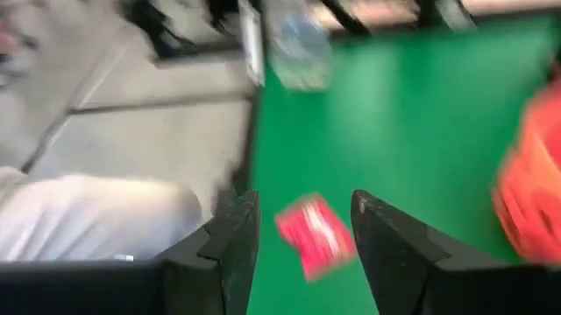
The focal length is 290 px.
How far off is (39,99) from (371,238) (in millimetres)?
2573

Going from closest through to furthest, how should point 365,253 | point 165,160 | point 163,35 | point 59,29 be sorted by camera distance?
point 365,253
point 163,35
point 165,160
point 59,29

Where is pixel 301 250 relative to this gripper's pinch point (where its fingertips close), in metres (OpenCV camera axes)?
(0.015, 0.095, 0.233)

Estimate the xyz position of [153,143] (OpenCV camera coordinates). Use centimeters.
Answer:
(-66.0, -6.8, 148.5)

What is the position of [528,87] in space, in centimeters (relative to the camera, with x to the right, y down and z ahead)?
(40.1, -11.3, 45.6)

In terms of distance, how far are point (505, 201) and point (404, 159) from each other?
12.9cm

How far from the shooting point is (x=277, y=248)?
349 millimetres

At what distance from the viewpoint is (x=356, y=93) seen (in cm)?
50.4

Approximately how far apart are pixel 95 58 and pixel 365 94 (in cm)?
244.2

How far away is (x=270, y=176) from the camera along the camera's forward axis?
1.371 ft

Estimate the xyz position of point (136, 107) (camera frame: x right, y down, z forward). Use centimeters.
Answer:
(-87.9, -30.4, 173.3)

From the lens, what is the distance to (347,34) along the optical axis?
24.69 inches

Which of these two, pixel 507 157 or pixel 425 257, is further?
pixel 507 157

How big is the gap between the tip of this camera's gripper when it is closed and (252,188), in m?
0.306

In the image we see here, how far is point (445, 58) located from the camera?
531mm

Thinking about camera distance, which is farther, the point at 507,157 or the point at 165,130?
the point at 165,130

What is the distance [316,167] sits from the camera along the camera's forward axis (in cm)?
41.6

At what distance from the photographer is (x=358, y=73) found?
1.768ft

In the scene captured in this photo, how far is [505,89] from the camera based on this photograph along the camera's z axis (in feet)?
1.510

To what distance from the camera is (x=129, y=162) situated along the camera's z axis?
4.732 feet

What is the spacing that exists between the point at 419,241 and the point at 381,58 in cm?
56.0

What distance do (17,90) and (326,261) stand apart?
2.699 metres

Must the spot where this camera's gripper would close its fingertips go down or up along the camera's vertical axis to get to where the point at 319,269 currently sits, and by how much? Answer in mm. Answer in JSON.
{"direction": "down", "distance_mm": 110}

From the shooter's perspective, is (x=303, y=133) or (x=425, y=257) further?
(x=303, y=133)

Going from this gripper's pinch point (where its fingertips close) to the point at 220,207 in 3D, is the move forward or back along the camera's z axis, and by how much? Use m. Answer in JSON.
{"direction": "forward", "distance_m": 0.229}

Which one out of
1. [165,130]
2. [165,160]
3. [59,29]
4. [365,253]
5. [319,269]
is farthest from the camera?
[59,29]

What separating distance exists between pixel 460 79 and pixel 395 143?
19.4 cm
